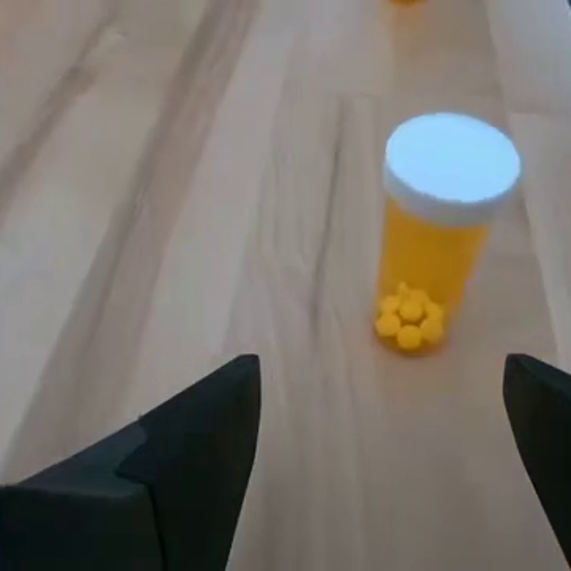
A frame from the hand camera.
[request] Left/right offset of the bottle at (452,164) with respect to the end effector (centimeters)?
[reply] 1.2 centimeters right
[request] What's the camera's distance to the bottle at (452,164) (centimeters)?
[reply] approx. 9.7 centimeters
